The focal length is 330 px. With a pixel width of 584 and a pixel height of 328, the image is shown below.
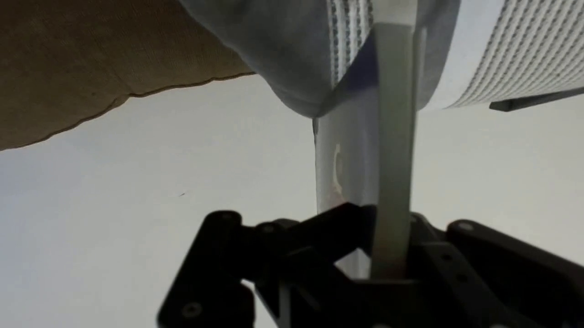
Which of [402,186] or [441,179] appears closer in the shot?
[402,186]

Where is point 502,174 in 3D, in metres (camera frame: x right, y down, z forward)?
(0.526, 0.023, 0.852)

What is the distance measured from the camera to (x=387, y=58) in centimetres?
11.2

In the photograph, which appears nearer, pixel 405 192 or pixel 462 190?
pixel 405 192

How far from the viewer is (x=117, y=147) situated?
31.09 inches

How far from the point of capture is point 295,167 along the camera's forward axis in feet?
2.773

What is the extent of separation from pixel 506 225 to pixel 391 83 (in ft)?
3.154

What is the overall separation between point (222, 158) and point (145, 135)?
18.5cm

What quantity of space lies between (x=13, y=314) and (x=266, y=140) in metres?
0.846

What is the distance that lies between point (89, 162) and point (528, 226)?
1.128 meters

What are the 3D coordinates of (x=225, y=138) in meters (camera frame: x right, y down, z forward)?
(-0.168, -0.065, 0.807)

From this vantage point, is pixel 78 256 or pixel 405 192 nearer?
pixel 405 192

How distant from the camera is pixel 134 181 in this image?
2.672 feet

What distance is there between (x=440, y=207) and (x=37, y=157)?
98.4 centimetres

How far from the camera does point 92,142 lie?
78.1cm

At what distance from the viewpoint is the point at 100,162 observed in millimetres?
794

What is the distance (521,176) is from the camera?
85.7 centimetres

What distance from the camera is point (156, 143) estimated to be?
0.795 m

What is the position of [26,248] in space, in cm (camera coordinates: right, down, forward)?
(-67.9, 21.0, 84.7)

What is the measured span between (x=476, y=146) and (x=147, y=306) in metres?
0.977

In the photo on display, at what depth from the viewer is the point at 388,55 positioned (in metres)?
0.112
